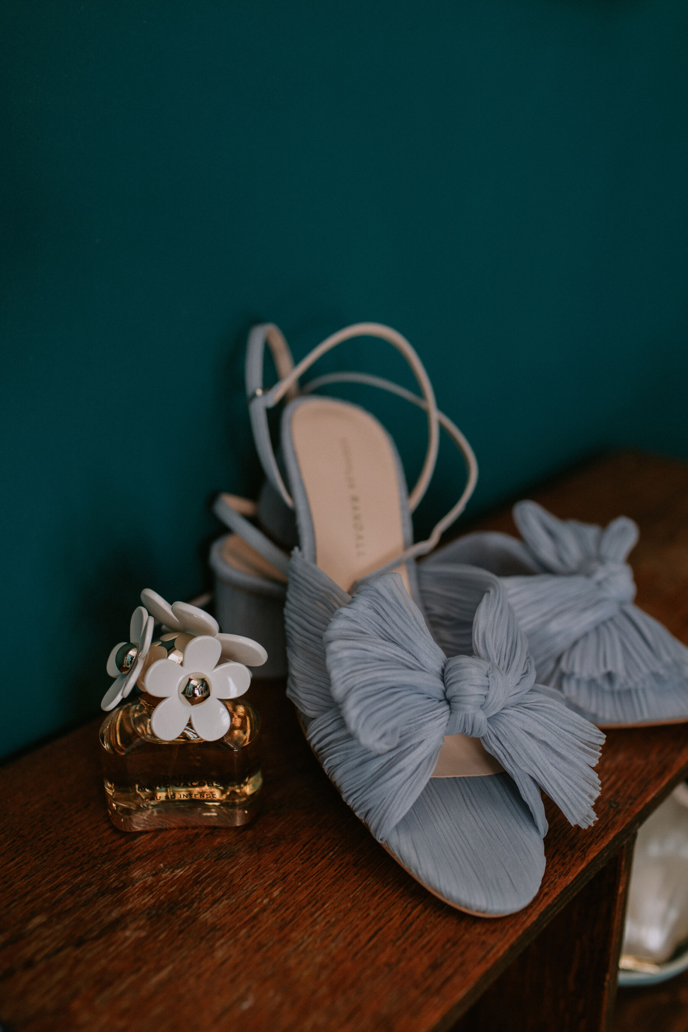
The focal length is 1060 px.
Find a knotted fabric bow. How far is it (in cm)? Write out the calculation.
Position in the image: (425, 699)
Endpoints: (289, 634), (598, 782)
Span in the image = √((598 − 289)² + (782 − 634)²) = 343 px
True span ≈ 12.7 cm
Depth = focal length × true span ÷ span in the image = 1060 × 12.7 ÷ 343 = 39.2 cm
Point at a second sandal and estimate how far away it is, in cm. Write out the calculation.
Position in the image: (399, 679)
Endpoints: (263, 328), (515, 906)
Span in the image = √((515 − 263)² + (906 − 328)²) = 631 px
True span ≈ 23.6 cm
Depth = focal length × true span ÷ span in the image = 1060 × 23.6 ÷ 631 = 39.6 cm
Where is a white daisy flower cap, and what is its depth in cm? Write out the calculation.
Position in the image: (195, 690)
Endpoints: (156, 737), (222, 647)
Span in the image = √((222 − 156)² + (737 − 647)²) = 112 px
True span ≈ 4.0 cm
Depth = focal length × true span ÷ span in the image = 1060 × 4.0 ÷ 112 = 37.9 cm
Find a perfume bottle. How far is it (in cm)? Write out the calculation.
Position in the image: (180, 722)
Endpoints: (179, 603), (183, 826)
Span in the image = √((183 − 179)² + (826 − 603)²) = 223 px
True span ≈ 8.2 cm
Depth = focal length × true span ÷ span in the image = 1060 × 8.2 ÷ 223 = 39.0 cm
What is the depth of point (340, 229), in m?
0.530
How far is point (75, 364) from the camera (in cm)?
43.9
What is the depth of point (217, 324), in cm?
49.0
